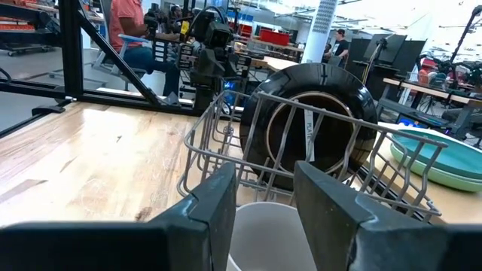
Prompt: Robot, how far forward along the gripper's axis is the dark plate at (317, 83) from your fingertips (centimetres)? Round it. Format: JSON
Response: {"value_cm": 28}

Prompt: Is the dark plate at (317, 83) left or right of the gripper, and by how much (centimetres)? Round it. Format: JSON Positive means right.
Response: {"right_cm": 11}

